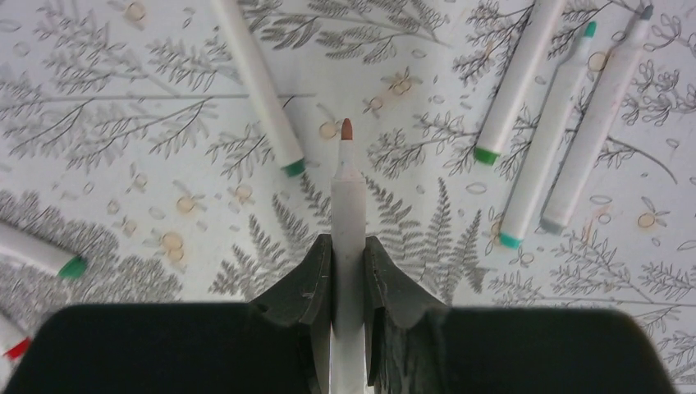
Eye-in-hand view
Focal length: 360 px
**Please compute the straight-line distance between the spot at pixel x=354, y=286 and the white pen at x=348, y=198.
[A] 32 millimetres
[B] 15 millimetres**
[A] 32 millimetres

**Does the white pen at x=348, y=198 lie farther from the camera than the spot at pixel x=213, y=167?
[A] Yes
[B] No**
[B] No

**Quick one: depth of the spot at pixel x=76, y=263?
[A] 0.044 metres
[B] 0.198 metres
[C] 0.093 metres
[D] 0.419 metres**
[B] 0.198 metres

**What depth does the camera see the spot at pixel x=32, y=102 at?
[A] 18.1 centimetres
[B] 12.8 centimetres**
[A] 18.1 centimetres

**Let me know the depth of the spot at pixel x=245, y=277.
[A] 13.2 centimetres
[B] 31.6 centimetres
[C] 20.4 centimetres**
[C] 20.4 centimetres

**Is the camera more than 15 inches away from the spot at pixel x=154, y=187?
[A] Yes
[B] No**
[B] No

